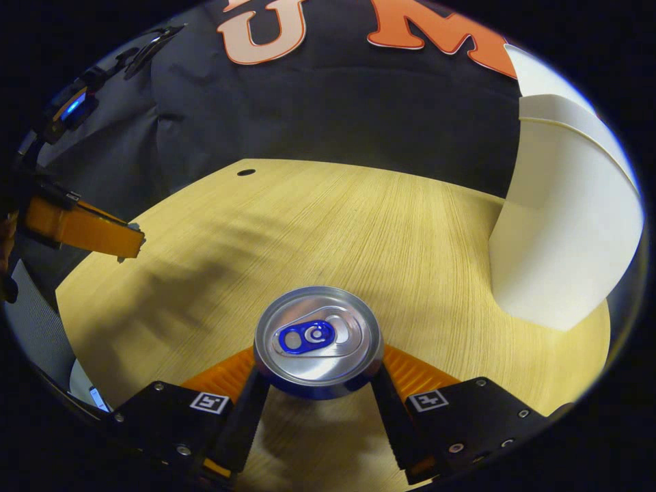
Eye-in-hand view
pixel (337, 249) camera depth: 11 inches
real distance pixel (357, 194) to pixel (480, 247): 10 inches
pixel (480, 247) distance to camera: 11 inches
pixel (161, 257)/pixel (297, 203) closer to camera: pixel (161, 257)
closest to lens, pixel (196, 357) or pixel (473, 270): pixel (196, 357)
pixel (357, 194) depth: 16 inches
